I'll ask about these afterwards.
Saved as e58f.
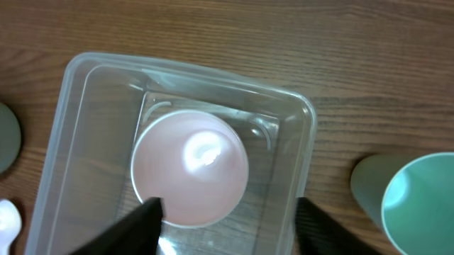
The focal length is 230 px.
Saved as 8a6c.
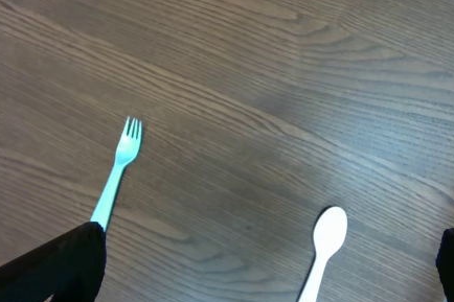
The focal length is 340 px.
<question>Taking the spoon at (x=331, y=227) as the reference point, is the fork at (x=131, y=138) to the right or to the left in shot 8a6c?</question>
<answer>left</answer>
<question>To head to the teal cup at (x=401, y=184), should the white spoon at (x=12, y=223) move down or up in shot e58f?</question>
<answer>up</answer>
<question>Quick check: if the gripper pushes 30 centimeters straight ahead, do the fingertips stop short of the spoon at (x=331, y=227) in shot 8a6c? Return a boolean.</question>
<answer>False</answer>
